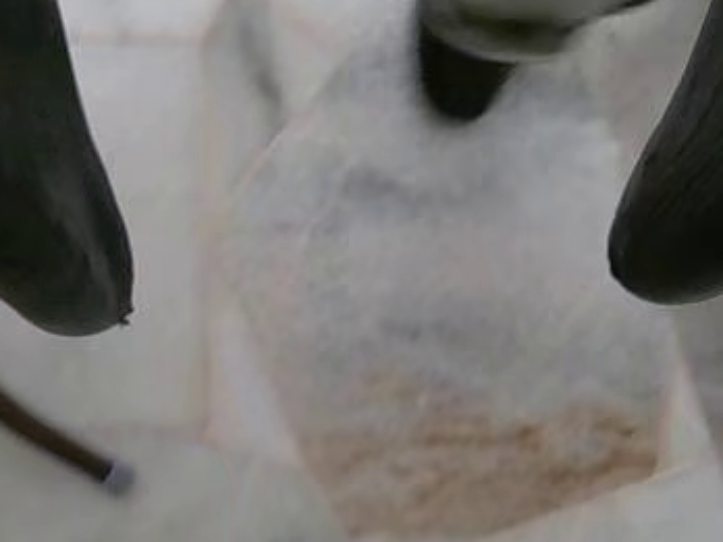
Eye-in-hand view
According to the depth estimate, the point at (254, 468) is 66.8 centimeters from the camera.
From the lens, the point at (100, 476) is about 64.7 centimeters away.
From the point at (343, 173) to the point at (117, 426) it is 27.8 centimeters.
